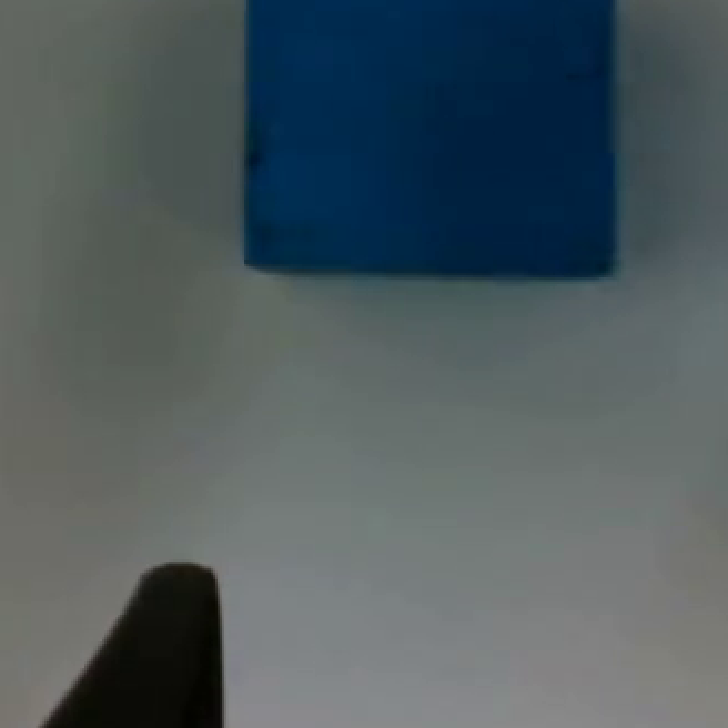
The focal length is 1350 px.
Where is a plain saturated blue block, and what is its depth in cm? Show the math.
Position in the image: (433, 94)
Opposite edges: (247, 89), (613, 95)
Span in pixels = √((613 − 247)² + (95 − 89)²) = 366 px
Physical span ≈ 4.8 cm
Distance from the camera = focal length × physical span / span in pixels = 1350 × 4.8 / 366 = 17.7 cm
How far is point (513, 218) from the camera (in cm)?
17.9
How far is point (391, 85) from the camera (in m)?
0.180
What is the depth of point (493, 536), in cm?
22.2
